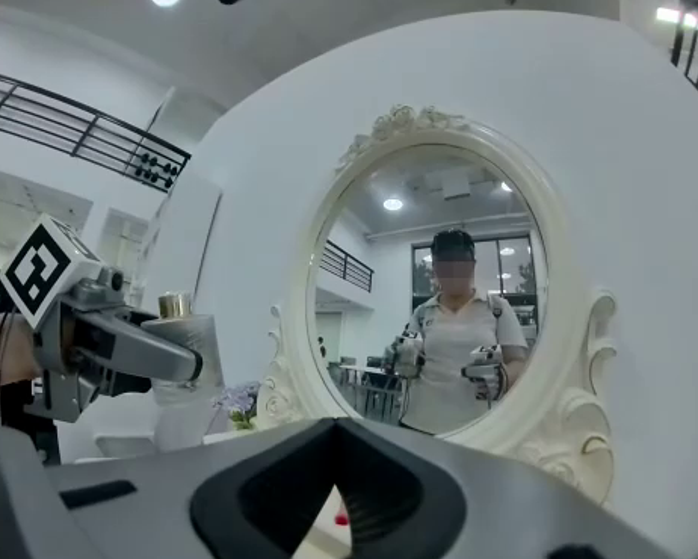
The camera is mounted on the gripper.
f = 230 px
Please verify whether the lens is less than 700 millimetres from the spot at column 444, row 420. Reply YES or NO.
YES

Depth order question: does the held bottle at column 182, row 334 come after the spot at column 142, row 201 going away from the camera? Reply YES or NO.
NO

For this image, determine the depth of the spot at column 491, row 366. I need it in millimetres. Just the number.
291

